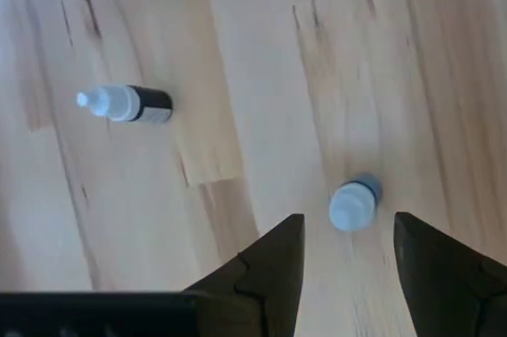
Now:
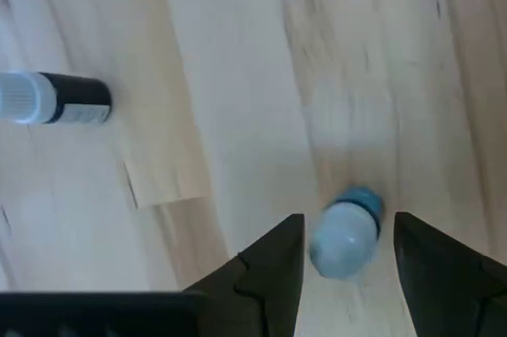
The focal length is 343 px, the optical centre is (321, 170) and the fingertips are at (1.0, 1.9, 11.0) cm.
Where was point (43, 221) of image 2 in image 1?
[114, 197]
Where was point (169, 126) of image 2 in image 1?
[215, 125]
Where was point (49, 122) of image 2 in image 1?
[132, 120]
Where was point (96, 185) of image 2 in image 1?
[157, 169]
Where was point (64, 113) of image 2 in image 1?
[143, 114]
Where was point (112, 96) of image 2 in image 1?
[172, 102]
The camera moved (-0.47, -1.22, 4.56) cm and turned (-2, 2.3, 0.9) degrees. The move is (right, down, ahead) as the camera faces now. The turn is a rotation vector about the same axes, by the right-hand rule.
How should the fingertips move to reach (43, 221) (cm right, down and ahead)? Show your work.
In image 1: (114, 197)
Lens distortion: small
Without the rotation = (114, 197) rotated by (2, -2.3, -0.9) degrees = (96, 189)
Disparity in x = 96 − 43 = 53 px
Pixels from centre = 96 − 321 = -225 px
Depth = (focal length × move right − pixels from centre × move ahead) ÷ disparity = (343 × (-0.47) − (-225) × 4.56) ÷ 53 = (-161.21 − (-1026)) ÷ 53 = 864.79 ÷ 53 = 16.3 cm
Right of the camera ≈ -13.4 cm
Down from the camera ≈ 2.5 cm
Offset = (right, down, depth) − fingertips = (-13.4, 2.5, 16.3) − (1.0, 1.9, 11.0) = (-14.4, 0.6, 5.3) cm
Between the fingers? no
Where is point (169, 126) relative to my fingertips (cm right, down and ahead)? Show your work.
In image 1: (215, 125)
Lens distortion: small
Without the rotation = (215, 125) rotated by (2, -2.3, -0.9) degrees = (198, 114)
Disparity in x = 198 − 169 = 29 px
Pixels from centre = 198 − 321 = -123 px
Depth = (focal length × move right − pixels from centre × move ahead) ÷ disparity = (343 × (-0.47) − (-123) × 4.56) ÷ 29 = (-161.21 − (-560.88)) ÷ 29 = 399.67 ÷ 29 = 13.8 cm
Right of the camera = (x − centre x) × depth ÷ focal length = (169 − 321) × 13.8 ÷ 343 = -6.1 cm
Down from the camera = (y − centre y) × depth ÷ focal length = (126 − 170) × 13.8 ÷ 343 = -1.8 cm
Offset = (right, down, depth) − fingertips = (-6.1, -1.8, 13.8) − (1.0, 1.9, 11.0) = (-7.1, -3.7, 2.8) cm
Between the fingers? no
